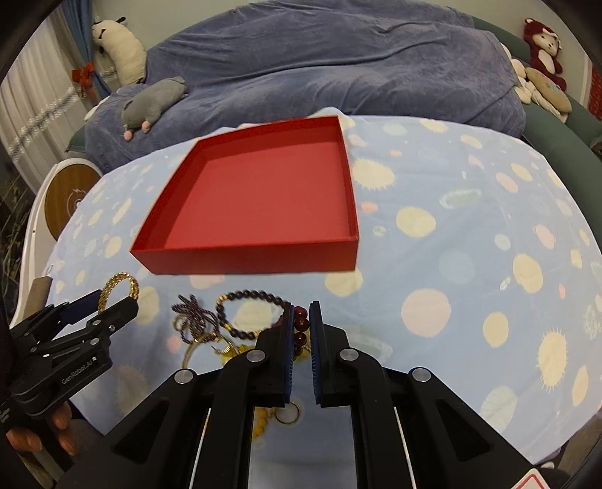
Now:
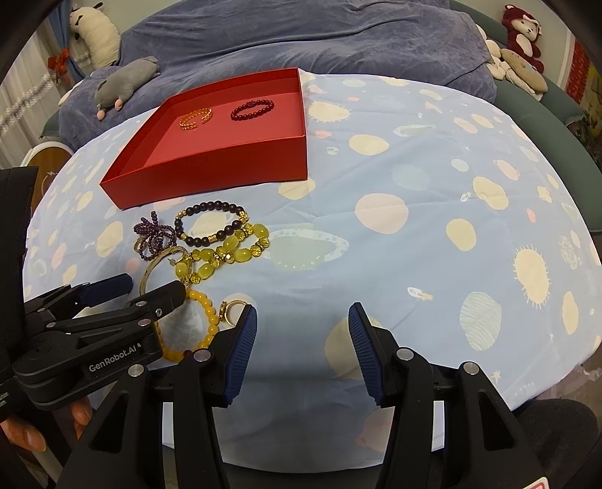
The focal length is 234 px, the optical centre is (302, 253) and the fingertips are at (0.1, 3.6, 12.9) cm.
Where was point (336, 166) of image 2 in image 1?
[384, 254]
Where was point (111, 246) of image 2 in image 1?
[148, 315]
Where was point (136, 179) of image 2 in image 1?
[170, 255]
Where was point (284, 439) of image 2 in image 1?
out of view
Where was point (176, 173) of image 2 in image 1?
[216, 258]
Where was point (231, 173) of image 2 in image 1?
[276, 262]
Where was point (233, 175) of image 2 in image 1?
[277, 263]
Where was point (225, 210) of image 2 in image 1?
[270, 301]
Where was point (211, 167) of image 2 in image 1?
[255, 257]
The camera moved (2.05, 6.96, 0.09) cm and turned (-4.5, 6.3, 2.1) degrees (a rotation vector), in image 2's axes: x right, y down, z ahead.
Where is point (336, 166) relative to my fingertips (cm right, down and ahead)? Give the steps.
In image 1: (384, 254)
Lens distortion: too large to triangulate
Estimated depth ≈ 22.6 cm
Right of the camera ≈ 3.5 cm
Down from the camera ≈ -8.9 cm
From the fingertips = (right, down, depth) − fingertips = (3.5, -8.9, 22.6) − (0.1, 3.6, 12.9) = (3.4, -12.5, 9.7) cm
Is that point where the fingertips would close? no
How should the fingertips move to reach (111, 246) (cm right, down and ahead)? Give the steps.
In image 1: (148, 315)
Lens distortion: too large to triangulate
Estimated depth ≈ 20.3 cm
Right of the camera ≈ -22.0 cm
Down from the camera ≈ -0.8 cm
From the fingertips = (right, down, depth) − fingertips = (-22.0, -0.8, 20.3) − (0.1, 3.6, 12.9) = (-22.1, -4.4, 7.4) cm
Is that point where the fingertips would close? no
